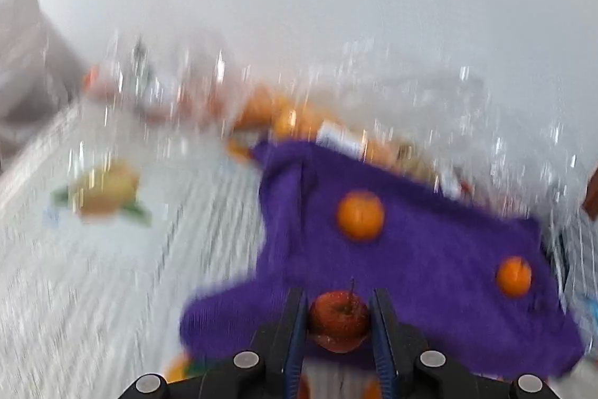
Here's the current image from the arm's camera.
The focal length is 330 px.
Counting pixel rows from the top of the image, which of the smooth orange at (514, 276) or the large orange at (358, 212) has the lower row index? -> The large orange.
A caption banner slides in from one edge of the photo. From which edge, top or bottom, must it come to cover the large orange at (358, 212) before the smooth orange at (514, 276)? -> Top.
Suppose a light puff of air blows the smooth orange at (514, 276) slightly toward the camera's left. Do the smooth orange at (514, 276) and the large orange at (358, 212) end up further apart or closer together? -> Closer together.
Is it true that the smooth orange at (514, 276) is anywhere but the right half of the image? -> No.
